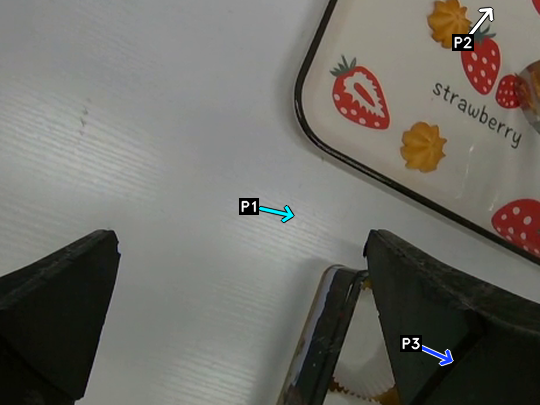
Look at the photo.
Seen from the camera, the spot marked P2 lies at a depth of 41.9 cm.
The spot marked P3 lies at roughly 9.0 cm from the camera.
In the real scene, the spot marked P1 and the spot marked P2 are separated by 27.4 cm, point to point.
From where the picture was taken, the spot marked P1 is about 35.7 cm away.
